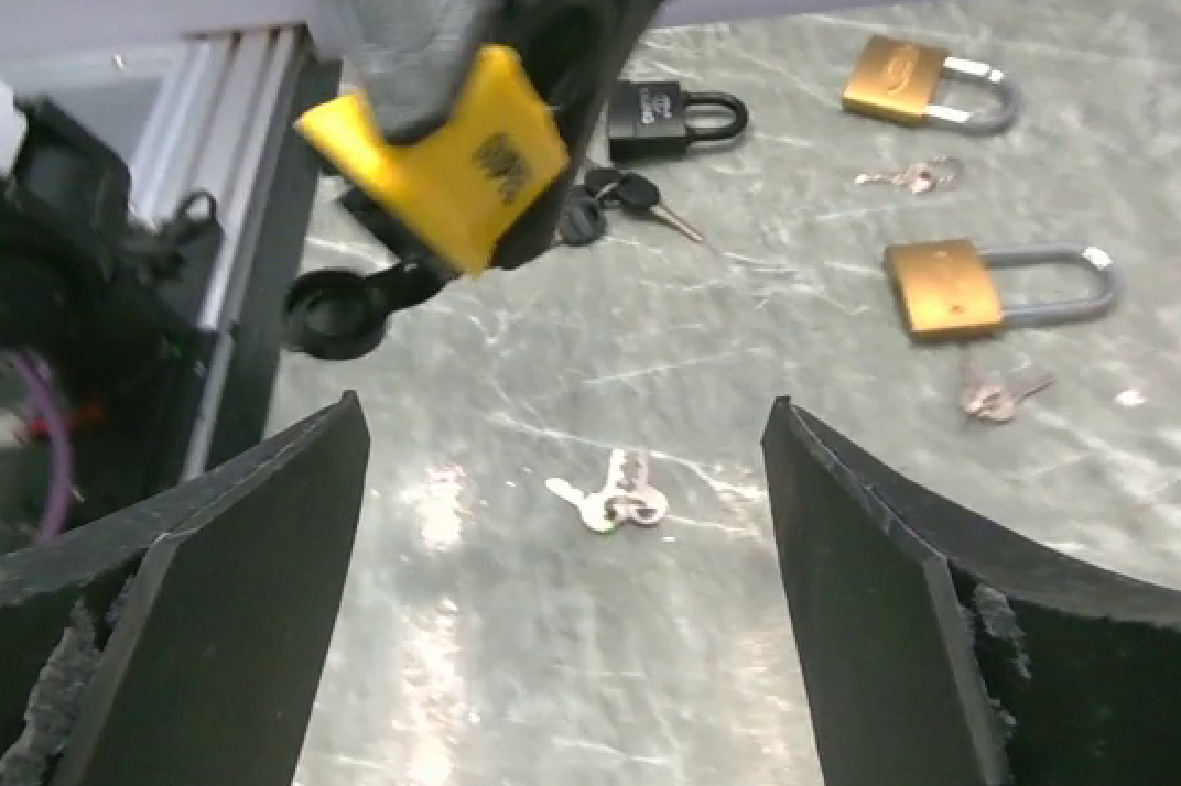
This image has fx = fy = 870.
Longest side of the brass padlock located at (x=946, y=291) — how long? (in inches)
4.8 inches
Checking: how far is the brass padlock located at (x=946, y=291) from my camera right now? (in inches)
17.5 inches
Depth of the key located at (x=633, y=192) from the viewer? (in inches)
20.1 inches
